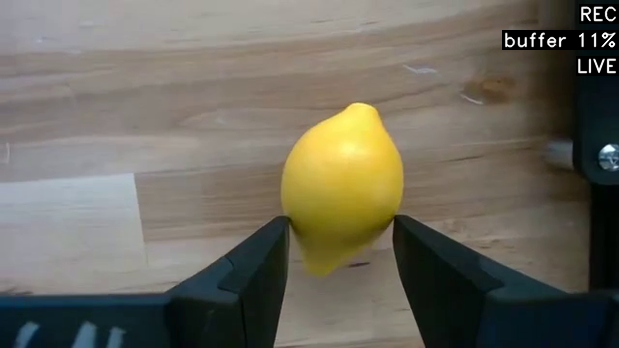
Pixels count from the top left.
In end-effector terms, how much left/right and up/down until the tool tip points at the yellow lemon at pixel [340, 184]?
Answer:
Left: 0.2cm and up: 1.7cm.
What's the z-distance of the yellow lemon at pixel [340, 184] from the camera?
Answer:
About 10.2cm.
